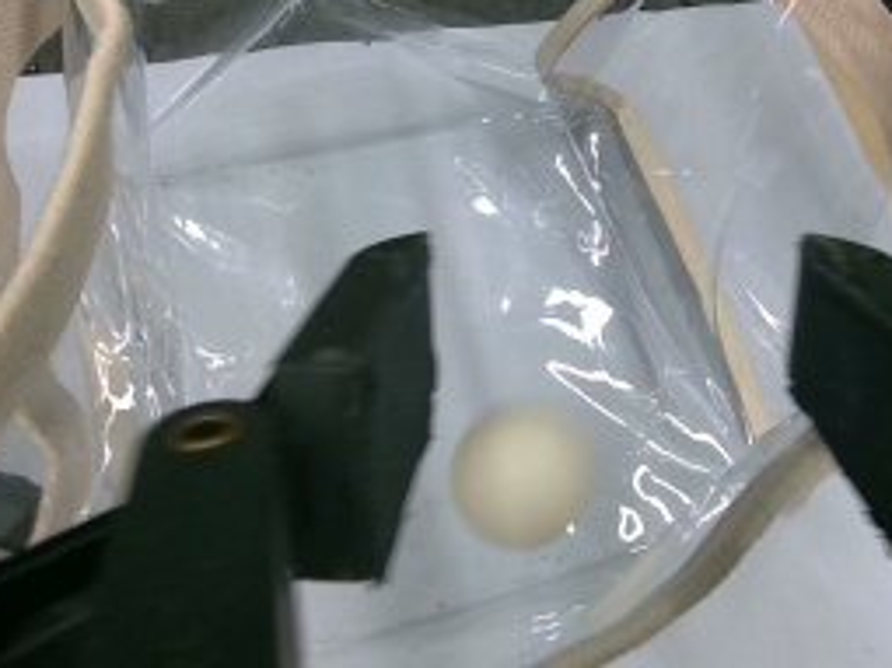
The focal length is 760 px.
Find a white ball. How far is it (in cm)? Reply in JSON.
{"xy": [522, 466], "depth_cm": 30.5}
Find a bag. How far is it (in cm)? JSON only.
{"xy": [792, 82], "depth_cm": 41.6}
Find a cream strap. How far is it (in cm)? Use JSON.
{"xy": [8, 8], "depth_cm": 17.0}
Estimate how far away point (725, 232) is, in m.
0.368
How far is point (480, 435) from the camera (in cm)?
30.7
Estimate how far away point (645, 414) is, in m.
0.324
